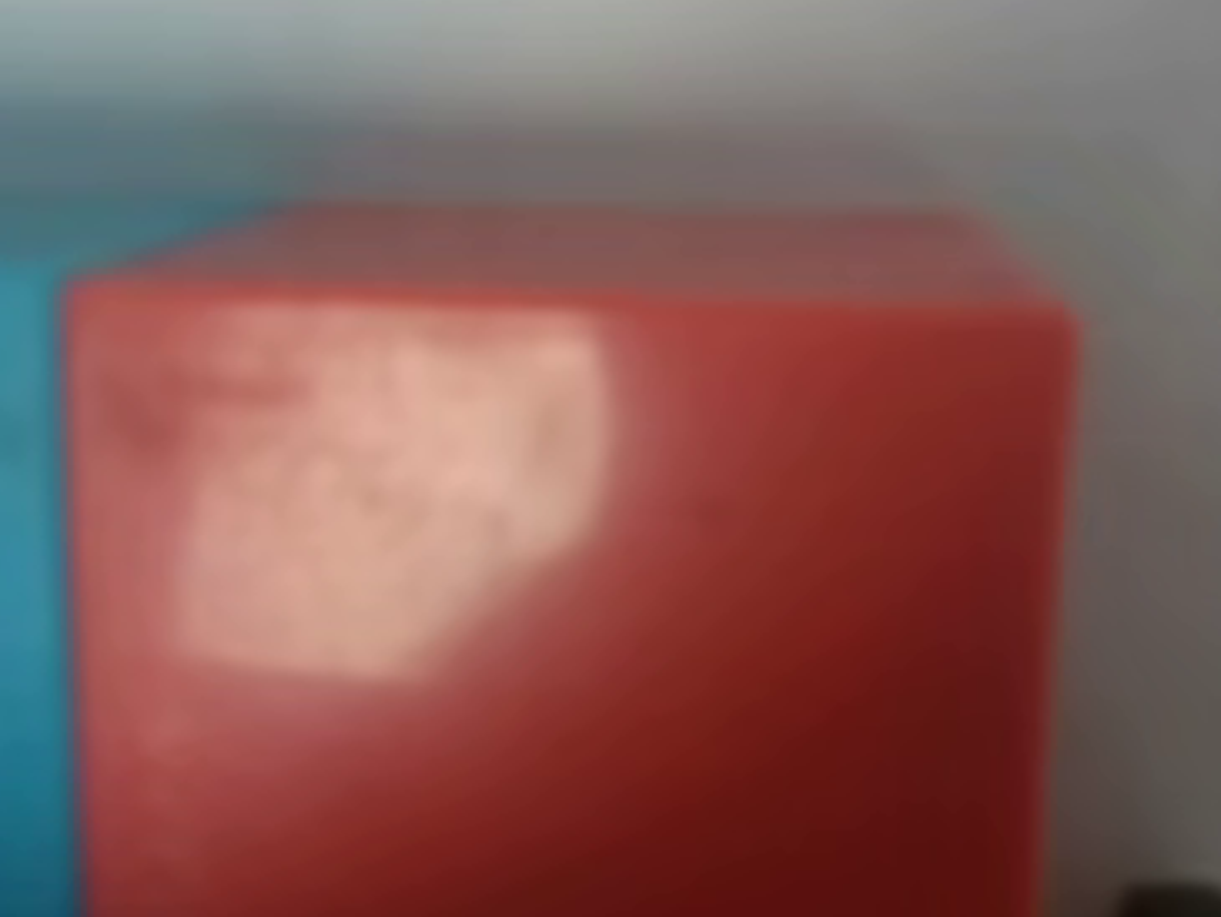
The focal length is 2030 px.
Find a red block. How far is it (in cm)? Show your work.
Pixel: (567, 580)
Edge pixels: (85, 722), (1045, 730)
Size in pixels = √((1045 − 85)² + (730 − 722)²) = 960 px
True size ≈ 4.1 cm
Distance from the camera = focal length × true size ÷ size in pixels = 2030 × 4.1 ÷ 960 = 8.7 cm
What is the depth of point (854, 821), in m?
0.087
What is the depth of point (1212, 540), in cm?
12.7
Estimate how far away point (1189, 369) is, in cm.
12.5
